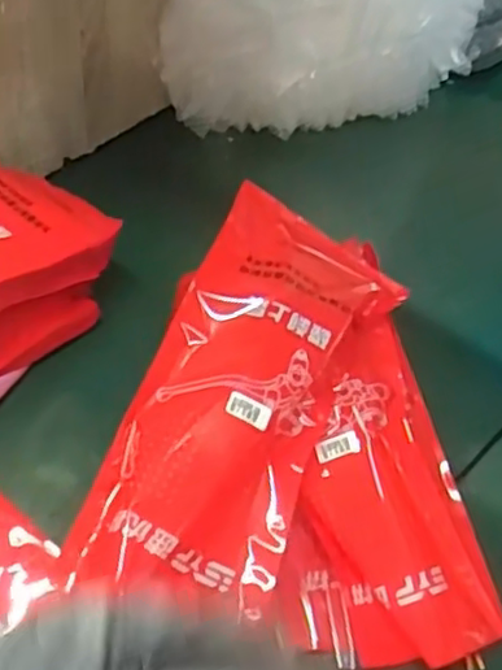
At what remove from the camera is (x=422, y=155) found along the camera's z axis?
3.168 ft

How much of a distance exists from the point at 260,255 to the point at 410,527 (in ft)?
0.74

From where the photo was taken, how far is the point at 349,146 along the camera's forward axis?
0.93 m

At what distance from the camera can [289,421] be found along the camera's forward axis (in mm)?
583

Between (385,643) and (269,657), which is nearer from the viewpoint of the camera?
(269,657)

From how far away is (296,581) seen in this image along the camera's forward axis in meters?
0.57

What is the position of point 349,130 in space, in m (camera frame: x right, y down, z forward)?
(0.114, -0.237, 0.929)

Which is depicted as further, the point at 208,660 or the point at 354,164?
the point at 354,164

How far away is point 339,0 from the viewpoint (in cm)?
75.6

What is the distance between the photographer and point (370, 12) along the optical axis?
2.517ft

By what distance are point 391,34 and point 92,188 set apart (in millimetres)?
353

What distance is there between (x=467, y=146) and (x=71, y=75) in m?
0.49

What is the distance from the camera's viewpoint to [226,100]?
0.84 m

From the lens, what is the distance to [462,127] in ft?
3.22

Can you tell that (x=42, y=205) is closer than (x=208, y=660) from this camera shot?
No

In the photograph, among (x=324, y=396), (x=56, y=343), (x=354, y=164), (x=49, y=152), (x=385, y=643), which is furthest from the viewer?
(x=354, y=164)

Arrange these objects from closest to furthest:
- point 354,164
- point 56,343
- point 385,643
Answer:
1. point 385,643
2. point 56,343
3. point 354,164

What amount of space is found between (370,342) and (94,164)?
393mm

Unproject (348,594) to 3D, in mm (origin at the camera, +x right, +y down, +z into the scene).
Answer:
(66, 175, 571)

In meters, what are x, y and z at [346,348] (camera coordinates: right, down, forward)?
(0.072, 0.010, 0.616)

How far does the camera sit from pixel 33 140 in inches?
31.58

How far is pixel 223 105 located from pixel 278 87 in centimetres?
6.1

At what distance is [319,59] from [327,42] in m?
0.02
